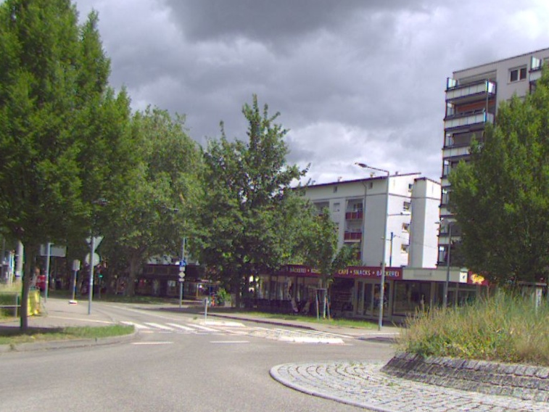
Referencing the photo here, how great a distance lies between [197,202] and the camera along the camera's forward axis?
51210 millimetres

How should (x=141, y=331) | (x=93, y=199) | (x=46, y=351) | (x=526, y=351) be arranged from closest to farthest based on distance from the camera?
(x=526, y=351)
(x=46, y=351)
(x=93, y=199)
(x=141, y=331)

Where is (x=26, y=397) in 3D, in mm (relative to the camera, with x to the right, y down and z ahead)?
(-2914, 2164, 8231)

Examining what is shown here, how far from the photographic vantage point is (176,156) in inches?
2977

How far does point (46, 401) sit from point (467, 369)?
5.41 meters

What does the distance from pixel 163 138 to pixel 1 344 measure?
203 ft

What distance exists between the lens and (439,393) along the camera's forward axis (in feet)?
27.8

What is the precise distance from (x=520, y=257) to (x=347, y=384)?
65.4ft

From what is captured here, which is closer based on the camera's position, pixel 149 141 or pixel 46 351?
pixel 46 351

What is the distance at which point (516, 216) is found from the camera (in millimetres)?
26574

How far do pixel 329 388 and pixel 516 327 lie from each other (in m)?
2.75

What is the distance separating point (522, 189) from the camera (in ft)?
86.4

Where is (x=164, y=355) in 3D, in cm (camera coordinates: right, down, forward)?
(-227, 296, 1458)

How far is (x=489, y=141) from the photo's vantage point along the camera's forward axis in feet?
91.3

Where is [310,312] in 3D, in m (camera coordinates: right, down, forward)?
(2.30, 6.60, 45.23)

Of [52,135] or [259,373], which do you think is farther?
[52,135]

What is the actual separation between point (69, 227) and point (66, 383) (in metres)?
8.93

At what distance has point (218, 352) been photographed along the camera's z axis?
629 inches

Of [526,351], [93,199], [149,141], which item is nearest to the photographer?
[526,351]

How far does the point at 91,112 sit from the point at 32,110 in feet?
4.98

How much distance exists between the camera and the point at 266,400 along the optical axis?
8.20 meters

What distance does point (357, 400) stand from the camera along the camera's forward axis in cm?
793

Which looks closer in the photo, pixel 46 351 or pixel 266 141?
pixel 46 351
